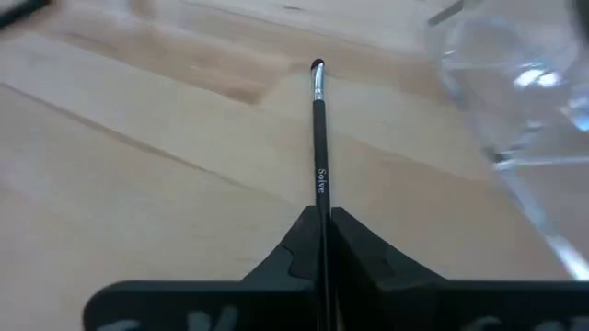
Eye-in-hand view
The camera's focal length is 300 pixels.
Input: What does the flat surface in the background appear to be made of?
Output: The surface appears to be made of light-coloured wood.
Input: Of the surface at column 199, row 188 and the surface at column 439, row 74, which is a longer way from the camera?
Output: The surface at column 439, row 74
Input: Which has the larger depth value, the surface at column 254, row 262 or the surface at column 178, row 54?
Output: The surface at column 178, row 54
Input: How far is the held brush seen at column 319, row 138 from where the picture was taken, in millimeters?
Output: About 119 millimetres
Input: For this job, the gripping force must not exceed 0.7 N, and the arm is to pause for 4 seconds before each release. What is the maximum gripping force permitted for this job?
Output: The maximum permitted gripping force is 0.7 N.
Input: 40 millimetres — is the surface at column 478, row 275 closer than that to the camera?
Output: No
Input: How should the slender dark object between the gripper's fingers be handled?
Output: Gently, without pressing the tip.
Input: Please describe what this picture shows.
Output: A black gripper holds a slender black brush with a silver collar and dark tip above a light wooden surface, with a clear, transparent object at the right.
